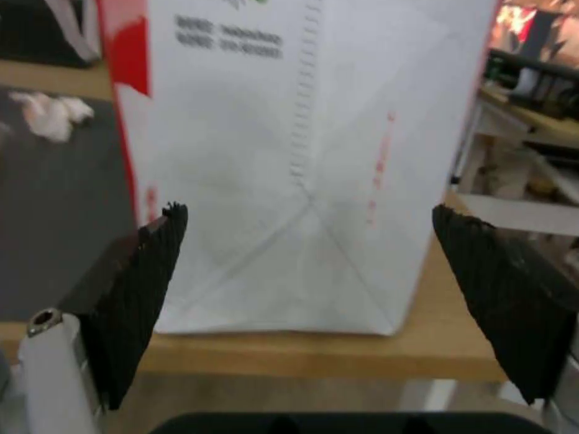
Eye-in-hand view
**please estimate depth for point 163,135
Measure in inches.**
7.3 in.

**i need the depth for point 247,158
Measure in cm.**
18.8 cm.

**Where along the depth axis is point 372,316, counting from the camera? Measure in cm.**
23.8 cm.

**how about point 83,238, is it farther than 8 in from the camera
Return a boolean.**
True

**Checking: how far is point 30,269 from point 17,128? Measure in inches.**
9.8 in.

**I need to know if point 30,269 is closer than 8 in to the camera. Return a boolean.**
False

